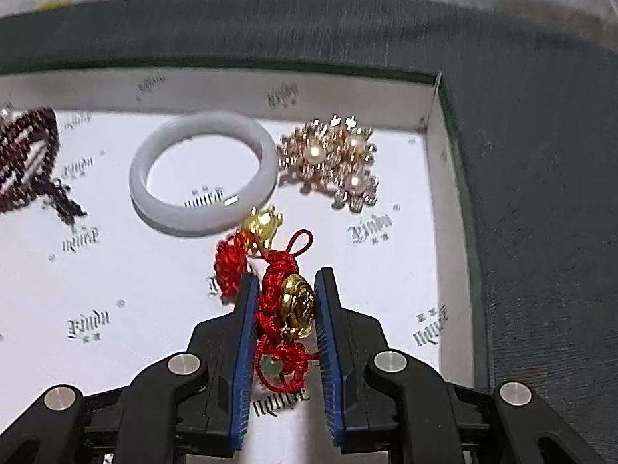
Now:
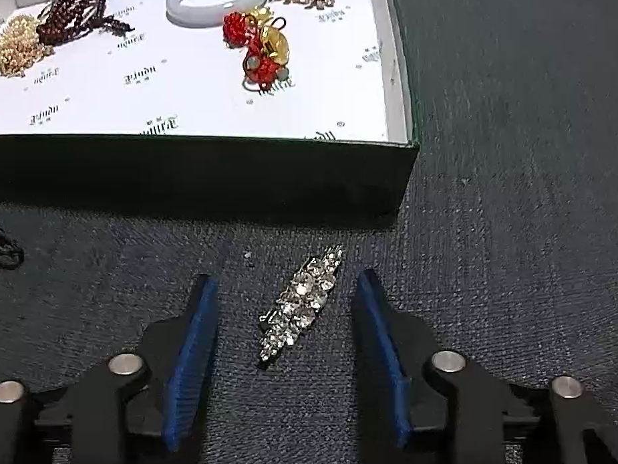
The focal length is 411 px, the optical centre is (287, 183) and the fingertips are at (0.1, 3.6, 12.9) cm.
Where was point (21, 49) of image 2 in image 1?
out of view
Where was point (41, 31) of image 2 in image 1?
out of view
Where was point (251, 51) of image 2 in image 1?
[263, 332]
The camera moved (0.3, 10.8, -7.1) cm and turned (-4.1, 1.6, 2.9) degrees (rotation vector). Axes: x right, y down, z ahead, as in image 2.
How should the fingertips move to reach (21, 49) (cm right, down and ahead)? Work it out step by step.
In image 1: out of view, so can't triangulate
Depth by eye ≈ 23.7 cm
Right of the camera ≈ -19.1 cm
Down from the camera ≈ -9.6 cm
Offset = (right, down, depth) − fingertips = (-19.1, -9.6, 23.7) − (0.1, 3.6, 12.9) = (-19.2, -13.2, 10.8) cm
Is that point where the fingertips would close? no
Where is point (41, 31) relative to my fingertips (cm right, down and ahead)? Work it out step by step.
In image 1: out of view, so can't triangulate
Depth by eye ≈ 24.3 cm
Right of the camera ≈ -17.7 cm
Down from the camera ≈ -11.0 cm
Offset = (right, down, depth) − fingertips = (-17.7, -11.0, 24.3) − (0.1, 3.6, 12.9) = (-17.8, -14.6, 11.4) cm
Is that point where the fingertips would close? no
